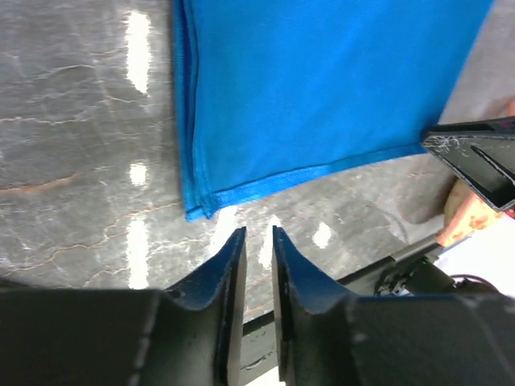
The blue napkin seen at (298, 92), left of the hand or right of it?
Going by the photo, right.
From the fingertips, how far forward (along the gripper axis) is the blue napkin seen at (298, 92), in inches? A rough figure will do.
3 inches ahead.
